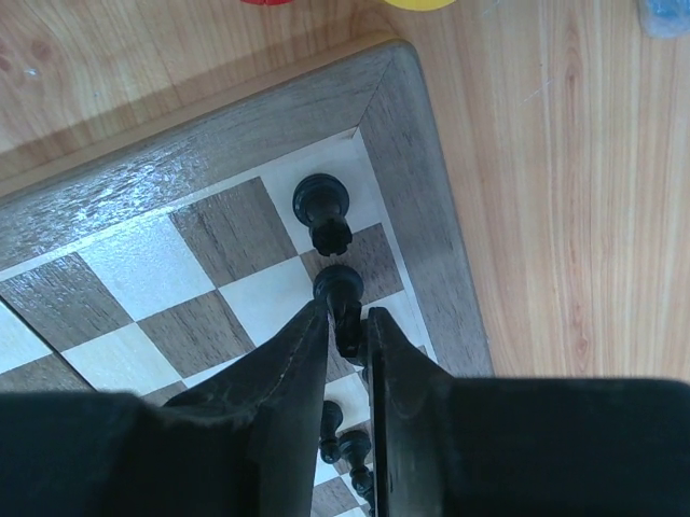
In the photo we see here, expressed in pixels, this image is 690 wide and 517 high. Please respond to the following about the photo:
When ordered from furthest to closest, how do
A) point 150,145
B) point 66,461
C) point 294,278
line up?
1. point 294,278
2. point 150,145
3. point 66,461

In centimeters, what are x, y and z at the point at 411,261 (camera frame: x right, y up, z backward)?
(2.4, -0.1, -16.6)

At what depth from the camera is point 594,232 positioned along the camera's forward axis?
20.5 cm

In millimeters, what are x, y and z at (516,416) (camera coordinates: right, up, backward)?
(12, -11, -32)

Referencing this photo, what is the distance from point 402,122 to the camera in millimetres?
139

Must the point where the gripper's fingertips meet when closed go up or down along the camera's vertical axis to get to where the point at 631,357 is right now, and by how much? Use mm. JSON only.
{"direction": "down", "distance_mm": 39}

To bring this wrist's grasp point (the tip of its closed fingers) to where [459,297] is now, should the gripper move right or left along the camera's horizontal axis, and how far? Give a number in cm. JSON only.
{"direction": "right", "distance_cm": 4.5}

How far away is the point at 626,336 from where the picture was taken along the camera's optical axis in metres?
0.25

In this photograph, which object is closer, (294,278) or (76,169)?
(76,169)

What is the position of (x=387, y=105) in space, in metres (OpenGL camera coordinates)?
(0.013, 0.045, -0.135)

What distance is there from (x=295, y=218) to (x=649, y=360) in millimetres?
235

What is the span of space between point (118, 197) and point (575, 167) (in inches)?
6.65

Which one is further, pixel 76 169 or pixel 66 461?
pixel 76 169

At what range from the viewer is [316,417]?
5.16 inches

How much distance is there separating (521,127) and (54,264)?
166 mm

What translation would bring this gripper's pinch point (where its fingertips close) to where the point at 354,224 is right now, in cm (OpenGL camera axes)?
(0.3, 2.8, -0.5)

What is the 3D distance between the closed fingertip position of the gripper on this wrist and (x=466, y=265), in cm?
5.3

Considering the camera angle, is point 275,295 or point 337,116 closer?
point 337,116

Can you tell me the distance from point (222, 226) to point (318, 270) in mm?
36

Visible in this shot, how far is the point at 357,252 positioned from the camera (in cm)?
16.0

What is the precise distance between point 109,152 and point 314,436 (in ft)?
0.32

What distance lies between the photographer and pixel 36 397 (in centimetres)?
3.5

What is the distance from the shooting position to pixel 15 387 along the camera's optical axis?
16.4cm

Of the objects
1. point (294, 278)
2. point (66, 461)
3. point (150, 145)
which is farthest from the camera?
point (294, 278)

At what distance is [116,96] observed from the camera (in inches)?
5.72

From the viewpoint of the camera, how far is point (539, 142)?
0.581 ft

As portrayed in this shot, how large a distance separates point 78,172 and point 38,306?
0.05m
